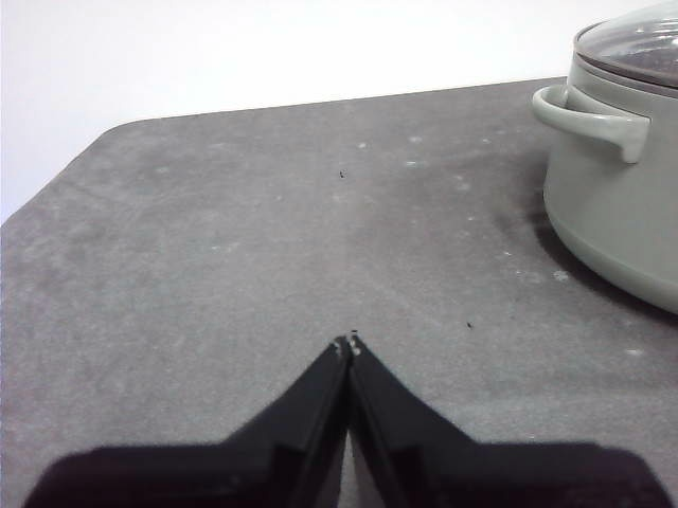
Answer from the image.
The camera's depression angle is 34°.
